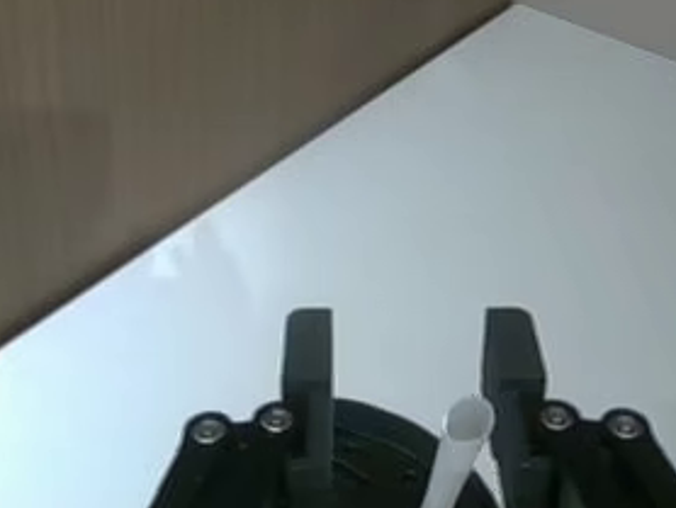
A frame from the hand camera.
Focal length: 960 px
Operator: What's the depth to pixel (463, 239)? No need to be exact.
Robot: 54cm
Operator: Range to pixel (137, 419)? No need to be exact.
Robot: 42cm
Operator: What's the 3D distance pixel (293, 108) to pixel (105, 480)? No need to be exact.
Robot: 26cm
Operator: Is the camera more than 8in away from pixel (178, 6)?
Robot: yep
